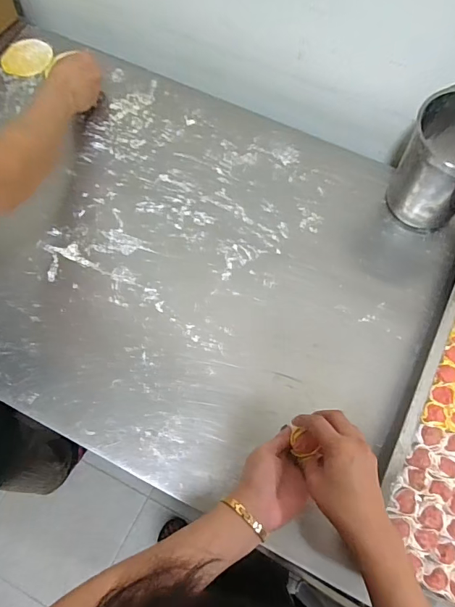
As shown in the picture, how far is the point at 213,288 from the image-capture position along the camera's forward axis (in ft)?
2.04

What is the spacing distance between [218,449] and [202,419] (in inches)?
1.77

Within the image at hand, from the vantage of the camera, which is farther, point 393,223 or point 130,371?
point 393,223

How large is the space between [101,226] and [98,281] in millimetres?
94

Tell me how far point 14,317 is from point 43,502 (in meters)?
0.85

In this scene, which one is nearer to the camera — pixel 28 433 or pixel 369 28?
pixel 369 28

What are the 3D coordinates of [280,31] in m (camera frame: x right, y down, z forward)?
(0.076, -0.393, 0.703)

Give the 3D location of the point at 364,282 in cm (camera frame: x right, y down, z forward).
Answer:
(20.0, -2.6, 64.0)

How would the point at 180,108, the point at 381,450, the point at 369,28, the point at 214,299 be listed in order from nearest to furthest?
1. the point at 381,450
2. the point at 214,299
3. the point at 369,28
4. the point at 180,108

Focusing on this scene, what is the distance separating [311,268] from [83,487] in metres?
0.99

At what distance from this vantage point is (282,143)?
2.437 feet

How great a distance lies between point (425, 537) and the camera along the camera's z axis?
0.45 meters

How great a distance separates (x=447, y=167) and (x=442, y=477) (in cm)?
39.1

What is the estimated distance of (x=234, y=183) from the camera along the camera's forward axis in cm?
70.2

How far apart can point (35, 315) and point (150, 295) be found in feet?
0.54

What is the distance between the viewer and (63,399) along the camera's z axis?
1.754 feet

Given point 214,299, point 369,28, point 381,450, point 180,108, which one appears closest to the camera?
point 381,450

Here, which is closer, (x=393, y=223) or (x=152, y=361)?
(x=152, y=361)

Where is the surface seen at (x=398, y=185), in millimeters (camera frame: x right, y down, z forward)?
(249, -166, 666)

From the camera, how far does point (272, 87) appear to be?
738 millimetres

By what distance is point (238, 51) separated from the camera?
731 millimetres

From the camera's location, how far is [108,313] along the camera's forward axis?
0.59 m

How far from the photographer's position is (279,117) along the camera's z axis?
0.76 metres
